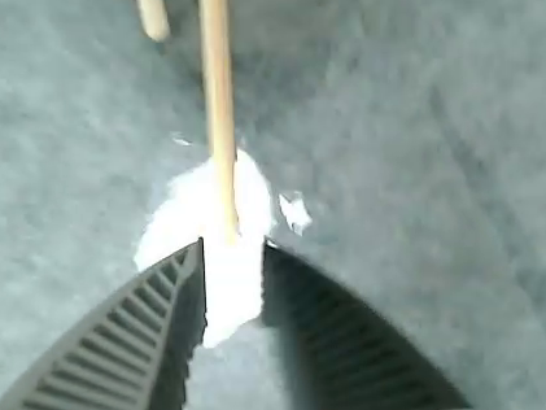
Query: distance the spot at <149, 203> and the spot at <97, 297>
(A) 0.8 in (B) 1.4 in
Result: B
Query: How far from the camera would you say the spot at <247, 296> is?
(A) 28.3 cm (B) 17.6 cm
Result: B
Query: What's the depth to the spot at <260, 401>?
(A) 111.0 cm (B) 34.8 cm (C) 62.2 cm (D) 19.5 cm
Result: D
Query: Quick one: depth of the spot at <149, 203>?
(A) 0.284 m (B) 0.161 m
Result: B
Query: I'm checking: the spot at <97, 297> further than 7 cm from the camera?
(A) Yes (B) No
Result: A
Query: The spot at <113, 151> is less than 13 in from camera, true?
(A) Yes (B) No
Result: A
